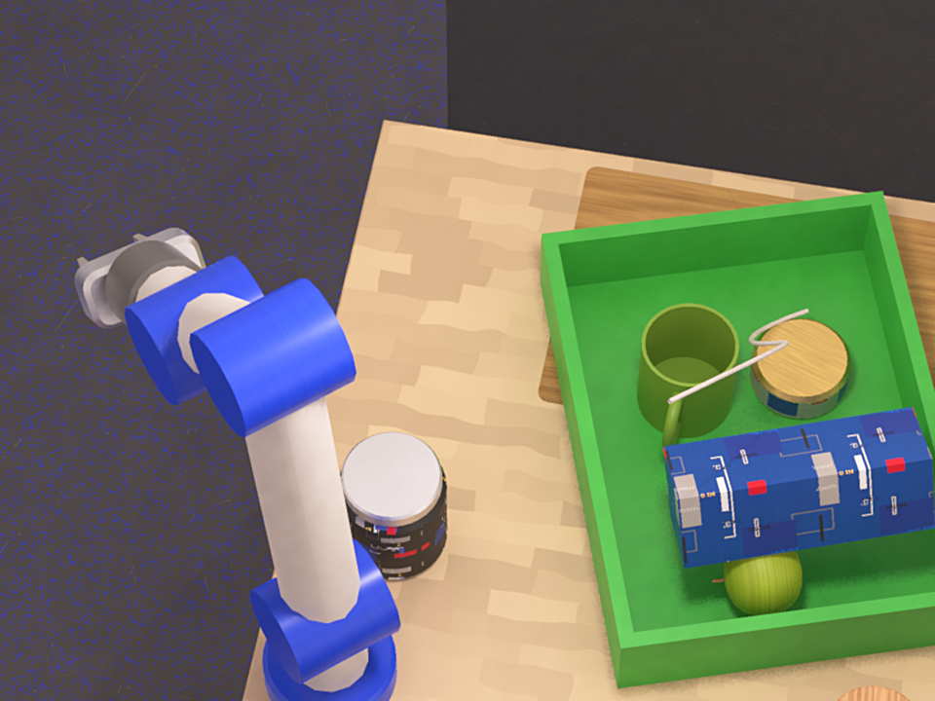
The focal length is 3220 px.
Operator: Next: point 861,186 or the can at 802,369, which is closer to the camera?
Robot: can at 802,369
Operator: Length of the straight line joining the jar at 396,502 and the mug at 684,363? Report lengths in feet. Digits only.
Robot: 1.1
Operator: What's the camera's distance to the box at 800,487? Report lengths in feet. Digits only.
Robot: 8.4
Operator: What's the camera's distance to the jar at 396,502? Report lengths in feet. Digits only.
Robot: 8.5
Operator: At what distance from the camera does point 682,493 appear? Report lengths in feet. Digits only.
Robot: 8.4
